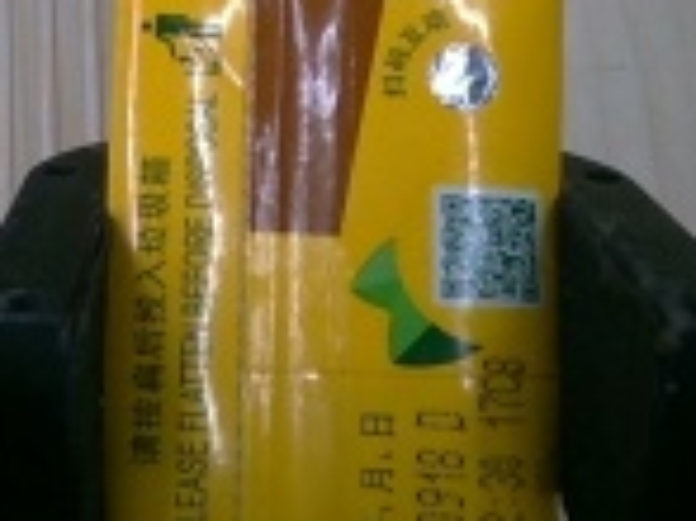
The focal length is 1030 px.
<question>Estimate the camera's range to point (x=210, y=206). (in centimetres) Roughly is fine. Reply in plain English.</question>
<answer>I'd say 7 cm.</answer>
<question>Distance of point (x=456, y=333) from the lens? (in centimetres) Roughly is fine. Reply in plain English.</question>
<answer>I'd say 7 cm.</answer>
<question>How far into the scene is point (x=97, y=291), counting from the camera? (in centimetres) Roughly is fine. Reply in plain English.</question>
<answer>Depth: 7 cm.</answer>
